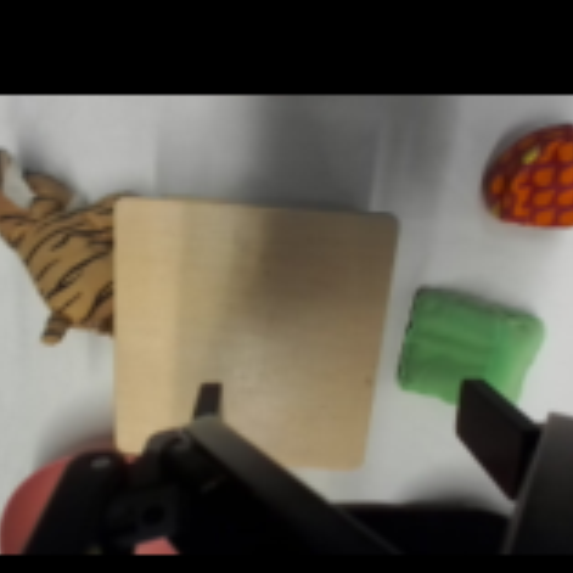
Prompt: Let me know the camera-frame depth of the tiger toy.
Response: 27.2 cm.

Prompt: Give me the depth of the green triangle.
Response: Not in the image.

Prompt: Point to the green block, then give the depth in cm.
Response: (468, 344), 32.5 cm

